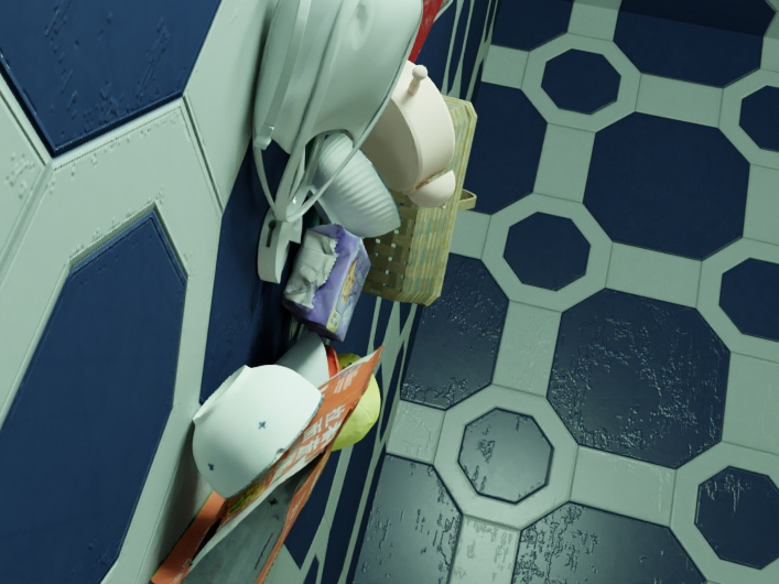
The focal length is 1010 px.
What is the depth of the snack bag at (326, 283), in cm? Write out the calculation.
Edge pixels: (345, 229), (308, 328)
Physical span parallel to the image plane ≈ 10.6 cm
Apparent span = √((345 - 308)² + (328 - 229)²) = 106 px
Depth = focal length · physical span / apparent span = 1010 · 10.6 / 106 = 101.0 cm
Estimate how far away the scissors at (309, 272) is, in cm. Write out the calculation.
Edge pixels: (322, 233), (302, 323)
Physical span parallel to the image plane ≈ 9.9 cm
Apparent span = √((322 - 302)² + (323 - 233)²) = 92 px
Depth = focal length · physical span / apparent span = 1010 · 9.9 / 92 = 108.7 cm
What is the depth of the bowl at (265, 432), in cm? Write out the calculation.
Edge pixels: (299, 373), (199, 474)
Physical span parallel to the image plane ≈ 11.3 cm
Apparent span = √((299 - 199)² + (474 - 373)²) = 142 px
Depth = focal length · physical span / apparent span = 1010 · 11.3 / 142 = 80.4 cm
